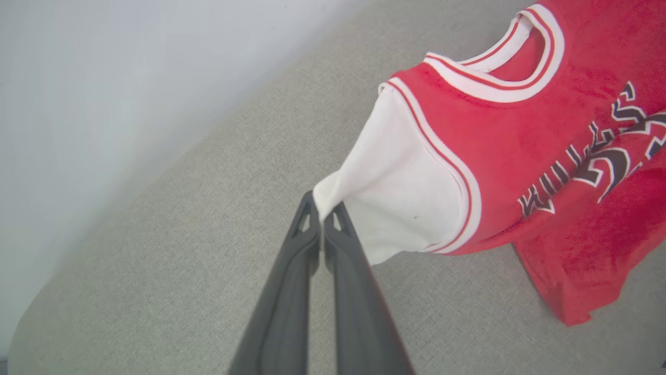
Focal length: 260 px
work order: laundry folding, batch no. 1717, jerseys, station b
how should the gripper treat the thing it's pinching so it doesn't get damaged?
grip gently, don't yank the fabric

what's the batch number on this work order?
the batch number is 1717.

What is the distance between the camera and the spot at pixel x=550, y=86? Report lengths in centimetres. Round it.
22 cm.

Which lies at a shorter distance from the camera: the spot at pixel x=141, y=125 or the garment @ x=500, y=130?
The garment @ x=500, y=130.

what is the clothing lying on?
it's lying on a grey, fabric-looking surface.

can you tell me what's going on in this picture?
a dark two-fingered gripper is pinching the white sleeve of a red jersey spread on a grey surface.

